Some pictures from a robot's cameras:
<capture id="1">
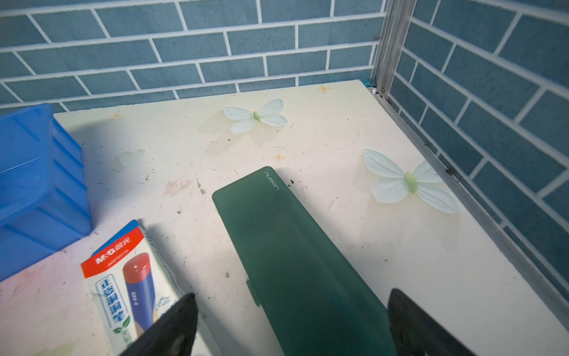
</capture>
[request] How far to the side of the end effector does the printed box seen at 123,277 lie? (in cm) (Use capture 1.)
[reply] 13 left
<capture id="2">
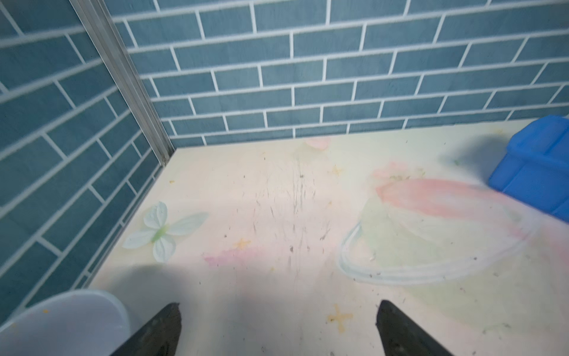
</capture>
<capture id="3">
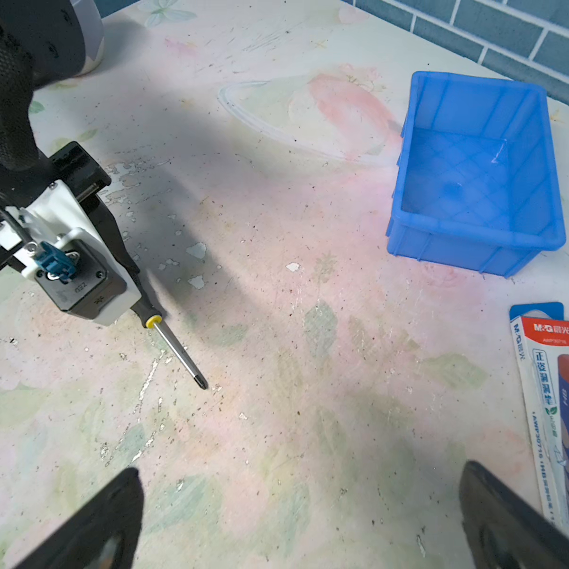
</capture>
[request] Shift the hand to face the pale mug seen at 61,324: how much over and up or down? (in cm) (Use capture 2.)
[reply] 18 left and 8 down
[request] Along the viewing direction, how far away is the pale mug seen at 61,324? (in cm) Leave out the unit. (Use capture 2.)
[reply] 16
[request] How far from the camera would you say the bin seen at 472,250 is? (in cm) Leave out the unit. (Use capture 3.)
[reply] 28
